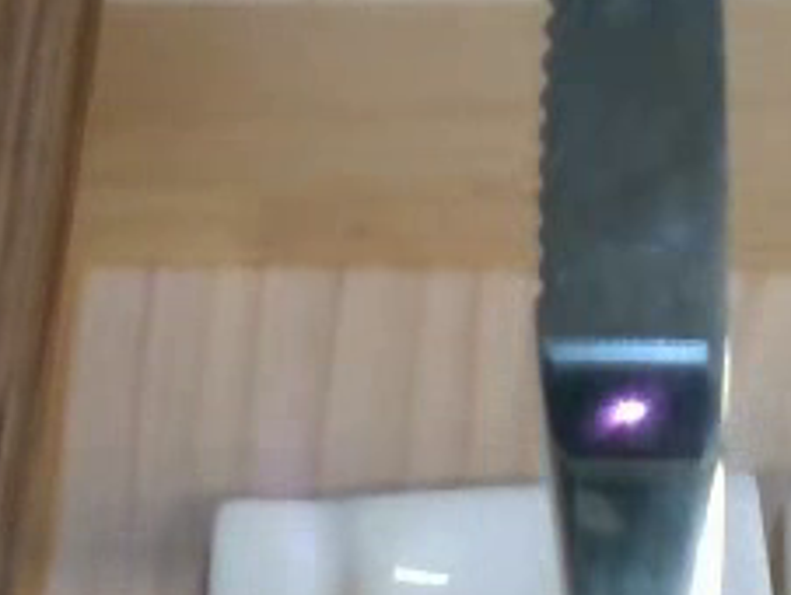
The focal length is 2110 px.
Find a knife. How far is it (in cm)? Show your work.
Pixel: (635, 22)
Endpoints: (544, 253), (726, 253)
Apparent size = 726 − 544 = 182 px
Real size ≈ 1.3 cm
Distance from the camera = focal length × real size ÷ apparent size = 2110 × 1.3 ÷ 182 = 15.1 cm
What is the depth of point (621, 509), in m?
0.156
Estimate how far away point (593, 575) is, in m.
0.162
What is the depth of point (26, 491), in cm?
31.9
